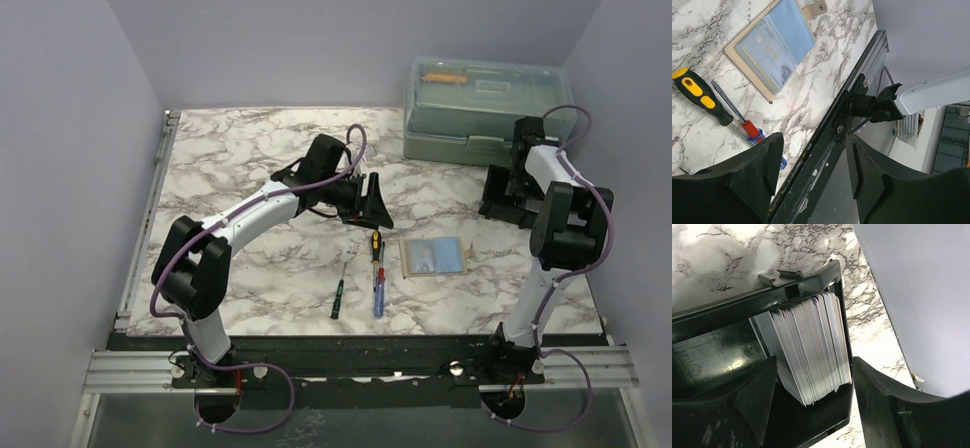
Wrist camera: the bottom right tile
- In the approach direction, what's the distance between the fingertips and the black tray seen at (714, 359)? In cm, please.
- Roughly 0.7 cm ahead of the tips.
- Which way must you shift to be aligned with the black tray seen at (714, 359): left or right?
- My answer: left.
